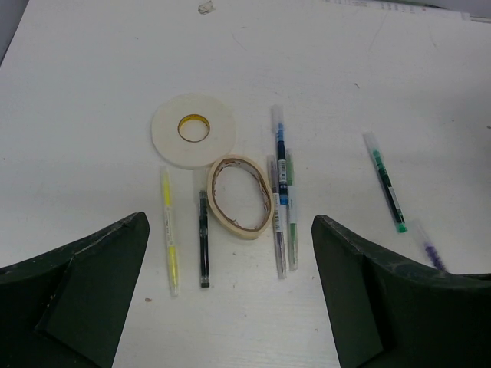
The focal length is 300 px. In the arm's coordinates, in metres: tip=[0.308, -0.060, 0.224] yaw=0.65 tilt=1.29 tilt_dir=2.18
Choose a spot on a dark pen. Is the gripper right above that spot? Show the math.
Dark pen: at (205, 240)
Where the gripper would land: (214, 273)
Gap right in the image ~ -0.012 m
Gap up in the image ~ 0.035 m
Image right, in the arm's axes = (cos(yaw), sin(yaw)) = (cos(0.65), sin(0.65)) = (0.796, 0.605)
Image up, in the arm's axes = (-sin(yaw), cos(yaw)) = (-0.605, 0.796)
Move = gap right * image right + gap up * image up = -0.012 * (0.796, 0.605) + 0.035 * (-0.605, 0.796) = (-0.031, 0.021) m
Target = tip + move = (0.308, -0.060) + (-0.031, 0.021) = (0.277, -0.039) m
Length of the move = sqrt((-0.031)**2 + 0.021**2) = 0.037 m
Lined up (within 0.02 m)? 0.037 >= 0.02, so no
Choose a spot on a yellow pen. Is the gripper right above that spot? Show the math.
Yellow pen: at (169, 232)
Where the gripper would land: (214, 273)
Gap right in the image ~ -0.052 m
Gap up in the image ~ 0.044 m
Image right, in the arm's axes = (cos(yaw), sin(yaw)) = (cos(0.65), sin(0.65)) = (0.796, 0.605)
Image up, in the arm's axes = (-sin(yaw), cos(yaw)) = (-0.605, 0.796)
Move = gap right * image right + gap up * image up = -0.052 * (0.796, 0.605) + 0.044 * (-0.605, 0.796) = (-0.068, 0.004) m
Target = tip + move = (0.308, -0.060) + (-0.068, 0.004) = (0.240, -0.056) m
Length of the move = sqrt((-0.068)**2 + 0.004**2) = 0.068 m
Lined up (within 0.02 m)? 0.068 >= 0.02, so no
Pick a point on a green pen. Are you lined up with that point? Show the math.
Green pen: at (385, 183)
Where the gripper would land: (214, 273)
Gap right in the image ~ 0.218 m
Gap up in the image ~ 0.115 m
Image right, in the arm's axes = (cos(yaw), sin(yaw)) = (cos(0.65), sin(0.65)) = (0.796, 0.605)
Image up, in the arm's axes = (-sin(yaw), cos(yaw)) = (-0.605, 0.796)
Move = gap right * image right + gap up * image up = 0.218 * (0.796, 0.605) + 0.115 * (-0.605, 0.796) = (0.104, 0.223) m
Target = tip + move = (0.308, -0.060) + (0.104, 0.223) = (0.412, 0.163) m
Length of the move = sqrt(0.104**2 + 0.223**2) = 0.246 m
Lined up (within 0.02 m)? 0.246 >= 0.02, so no
